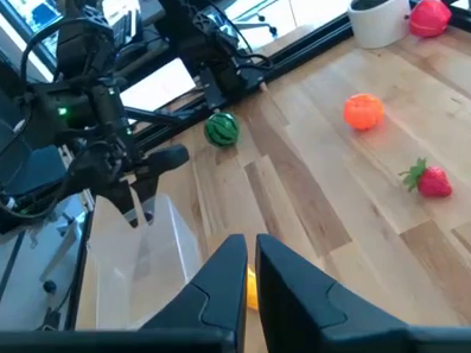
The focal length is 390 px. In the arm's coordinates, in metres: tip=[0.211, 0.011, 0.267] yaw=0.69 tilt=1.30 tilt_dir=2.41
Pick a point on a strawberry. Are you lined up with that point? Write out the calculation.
Strawberry: at (425, 178)
Where the gripper would land if lowered vertically: below the image
Offset right in the image ≈ 0.114 m
Offset up in the image ≈ 0.260 m
Image right, in the arm's axes = (cos(yaw), sin(yaw)) = (cos(0.69), sin(0.69)) = (0.771, 0.637)
Image up, in the arm's axes = (-sin(yaw), cos(yaw)) = (-0.637, 0.771)
Move = offset right * image right + offset up * image up = 0.114 * (0.771, 0.637) + 0.260 * (-0.637, 0.771) = (-0.078, 0.273) m
Goal = tip + move = (0.211, 0.011) + (-0.078, 0.273) = (0.133, 0.284) m
Length of the move = sqrt((-0.078)^2 + 0.273^2) = 0.284 m
Lined up (within 0.02 m)? 0.284 >= 0.02, so no
